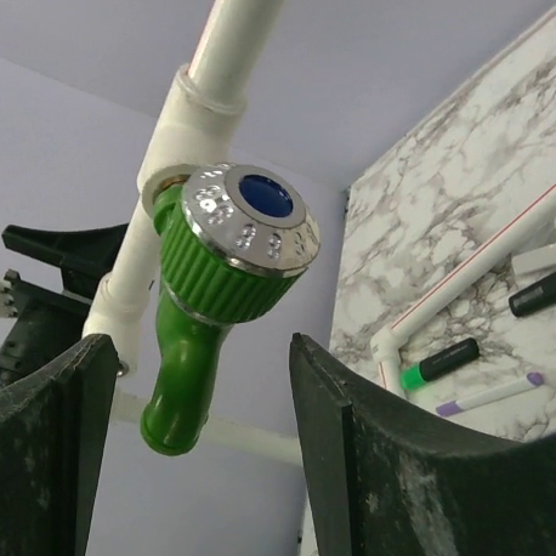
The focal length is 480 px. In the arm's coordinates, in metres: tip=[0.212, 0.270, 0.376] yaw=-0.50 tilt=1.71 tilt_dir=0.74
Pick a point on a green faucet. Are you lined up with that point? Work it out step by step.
Green faucet: pixel (205, 312)
Where the gripper would land if lowered straight down: (200, 348)
Gap right in the picture ≈ 0.023 m
Gap up in the picture ≈ -0.016 m (measured parallel to the ground, though from here the point appears above the landing spot)
Picture right, in the arm's axes = (cos(yaw), sin(yaw)) = (cos(-0.50), sin(-0.50)) = (0.878, -0.479)
Picture up, in the arm's axes = (-sin(yaw), cos(yaw)) = (0.479, 0.878)
Move = gap right × picture right + gap up × picture up = 0.023 × (0.878, -0.479) + (-0.016) × (0.479, 0.878) = (0.013, -0.025) m
Target = tip + move = (0.212, 0.270) + (0.013, -0.025) = (0.225, 0.245) m
Length of the move = √(0.013² + (-0.025)²) = 0.028 m
Lined up (within 0.02 m)? 0.028 ≥ 0.02, so no
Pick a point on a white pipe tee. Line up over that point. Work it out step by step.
White pipe tee: pixel (192, 101)
Where the gripper would land if lowered straight down: (200, 348)
Gap right in the picture ≈ 0.054 m
Gap up in the picture ≈ 0.084 m
Picture right, in the arm's axes = (cos(yaw), sin(yaw)) = (cos(-0.50), sin(-0.50)) = (0.878, -0.479)
Picture up, in the arm's axes = (-sin(yaw), cos(yaw)) = (0.479, 0.878)
Move = gap right × picture right + gap up × picture up = 0.054 × (0.878, -0.479) + 0.084 × (0.479, 0.878) = (0.088, 0.048) m
Target = tip + move = (0.212, 0.270) + (0.088, 0.048) = (0.300, 0.318) m
Length of the move = √(0.088² + 0.048²) = 0.100 m
Lined up before moving (within 0.02 m)? 0.100 ≥ 0.02, so no
